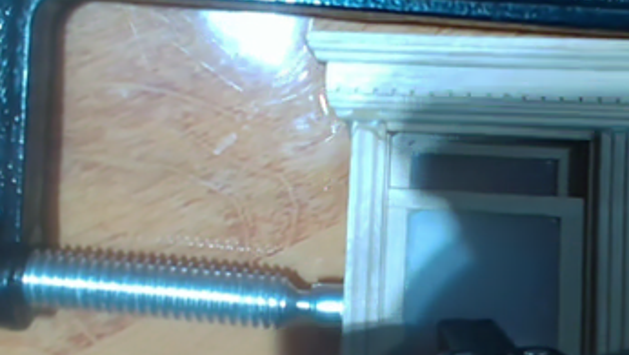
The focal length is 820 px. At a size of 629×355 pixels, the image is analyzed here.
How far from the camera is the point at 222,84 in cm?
23.2

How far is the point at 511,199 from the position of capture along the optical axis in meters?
0.218

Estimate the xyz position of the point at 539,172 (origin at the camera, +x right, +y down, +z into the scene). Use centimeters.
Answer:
(6.0, -0.1, 21.8)

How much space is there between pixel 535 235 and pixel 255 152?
8.1 cm

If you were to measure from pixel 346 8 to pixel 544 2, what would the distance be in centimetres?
5.2

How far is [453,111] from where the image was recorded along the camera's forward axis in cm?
20.8

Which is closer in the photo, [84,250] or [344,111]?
[344,111]

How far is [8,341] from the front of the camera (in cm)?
24.3

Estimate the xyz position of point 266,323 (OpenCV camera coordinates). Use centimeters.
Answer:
(-1.3, 3.9, 22.2)

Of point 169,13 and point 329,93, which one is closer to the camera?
point 329,93

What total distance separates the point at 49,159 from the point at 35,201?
0.047ft

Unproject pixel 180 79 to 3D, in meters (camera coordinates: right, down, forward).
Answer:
(-0.038, -0.028, 0.232)

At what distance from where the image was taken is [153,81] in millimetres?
232

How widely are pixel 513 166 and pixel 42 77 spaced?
0.129 m

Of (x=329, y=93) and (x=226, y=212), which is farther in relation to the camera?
(x=226, y=212)

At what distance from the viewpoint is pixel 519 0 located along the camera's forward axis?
214mm

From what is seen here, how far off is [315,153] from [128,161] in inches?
2.10

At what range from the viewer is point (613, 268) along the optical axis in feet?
0.690

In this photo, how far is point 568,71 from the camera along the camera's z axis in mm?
202

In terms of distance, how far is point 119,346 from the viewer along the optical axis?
0.796 ft
